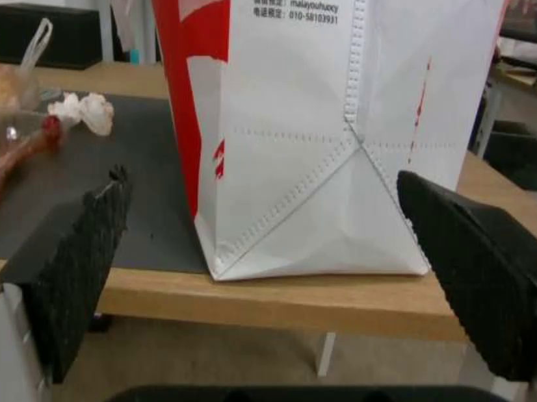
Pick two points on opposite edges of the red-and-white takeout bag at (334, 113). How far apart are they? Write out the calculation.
True size ≈ 24.2 cm
Edge pixels: (173, 113), (475, 113)
Size in pixels = 475 − 173 = 302 px
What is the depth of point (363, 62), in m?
0.221
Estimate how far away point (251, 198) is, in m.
0.246
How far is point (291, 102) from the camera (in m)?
0.227
